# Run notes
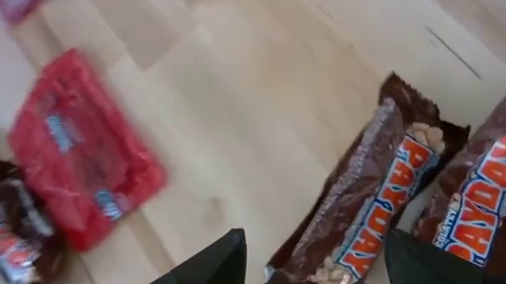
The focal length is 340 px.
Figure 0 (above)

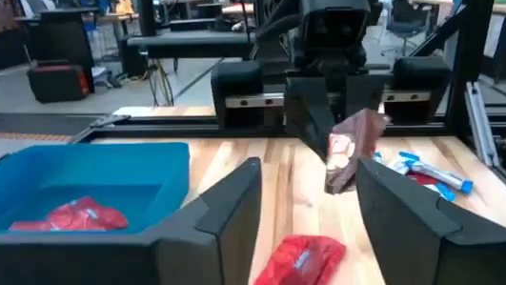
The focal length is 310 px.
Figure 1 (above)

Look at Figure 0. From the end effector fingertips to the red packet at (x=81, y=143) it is 14.7 centimeters.
